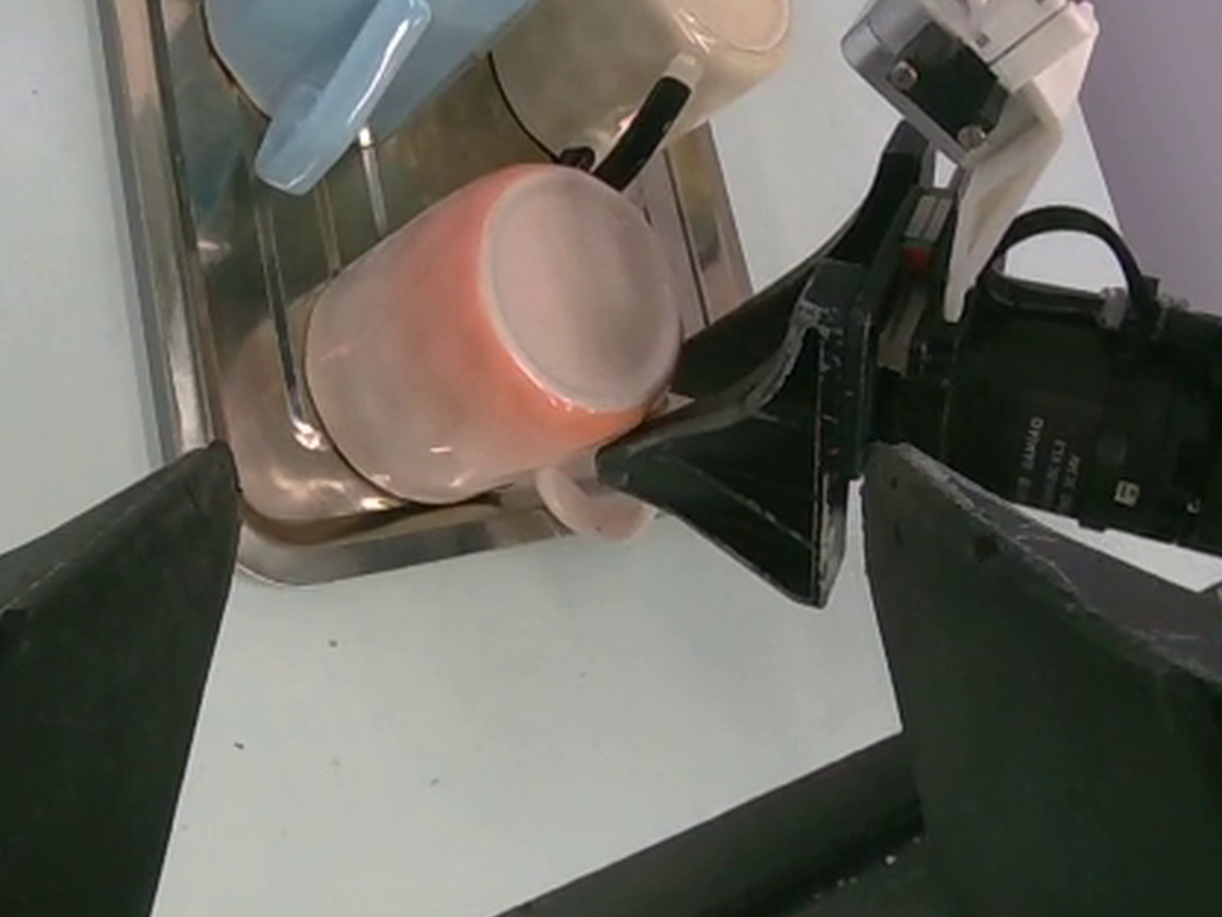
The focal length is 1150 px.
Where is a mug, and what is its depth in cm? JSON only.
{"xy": [493, 361], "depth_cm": 29.8}
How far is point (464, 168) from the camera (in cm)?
42.8
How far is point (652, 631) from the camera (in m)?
0.42
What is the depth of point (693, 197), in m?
0.50
